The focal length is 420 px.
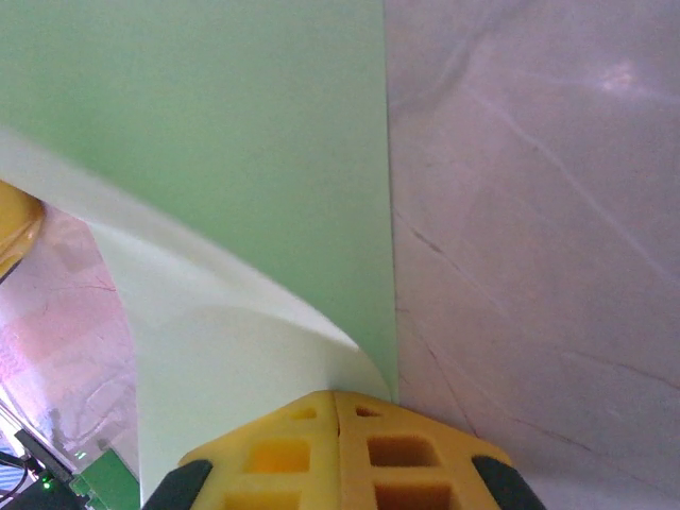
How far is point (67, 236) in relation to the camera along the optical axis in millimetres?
141

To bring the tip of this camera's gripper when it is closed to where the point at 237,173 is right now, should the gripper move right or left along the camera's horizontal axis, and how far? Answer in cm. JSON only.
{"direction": "left", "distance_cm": 2.0}

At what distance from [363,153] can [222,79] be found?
3.0 centimetres

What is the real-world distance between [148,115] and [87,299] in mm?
96

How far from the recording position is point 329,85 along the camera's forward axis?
60mm

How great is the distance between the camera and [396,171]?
56mm

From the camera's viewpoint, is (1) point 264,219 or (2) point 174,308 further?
(2) point 174,308

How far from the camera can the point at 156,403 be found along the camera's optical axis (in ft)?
0.49

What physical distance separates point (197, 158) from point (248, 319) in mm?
37

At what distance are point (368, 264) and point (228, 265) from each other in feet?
0.12

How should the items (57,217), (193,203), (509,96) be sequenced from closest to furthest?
(509,96) < (193,203) < (57,217)

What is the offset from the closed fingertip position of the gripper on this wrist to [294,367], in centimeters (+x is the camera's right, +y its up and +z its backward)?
(-1.0, 1.0, 0.0)

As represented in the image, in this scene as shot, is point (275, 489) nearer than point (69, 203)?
Yes

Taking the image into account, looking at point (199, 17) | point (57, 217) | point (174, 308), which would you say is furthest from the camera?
point (57, 217)

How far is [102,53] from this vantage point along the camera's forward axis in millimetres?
86

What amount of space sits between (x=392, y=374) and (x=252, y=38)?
0.06 metres

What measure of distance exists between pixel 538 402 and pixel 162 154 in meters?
0.09

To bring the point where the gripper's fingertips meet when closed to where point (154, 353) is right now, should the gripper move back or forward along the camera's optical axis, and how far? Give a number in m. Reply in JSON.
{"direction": "forward", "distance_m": 0.042}

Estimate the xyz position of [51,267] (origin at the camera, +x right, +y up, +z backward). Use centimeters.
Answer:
(-11.2, -0.4, -16.3)

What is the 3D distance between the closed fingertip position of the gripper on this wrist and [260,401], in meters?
0.03

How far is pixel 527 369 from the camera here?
60mm

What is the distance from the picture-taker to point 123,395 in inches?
6.93

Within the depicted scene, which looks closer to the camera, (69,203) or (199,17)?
(199,17)

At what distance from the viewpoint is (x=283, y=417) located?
7.7 centimetres

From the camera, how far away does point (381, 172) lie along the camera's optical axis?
61mm

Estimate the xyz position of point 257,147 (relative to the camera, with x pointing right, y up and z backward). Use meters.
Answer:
(-0.014, 0.019, -0.073)

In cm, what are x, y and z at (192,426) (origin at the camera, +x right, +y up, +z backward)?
(-4.8, -5.7, -13.9)
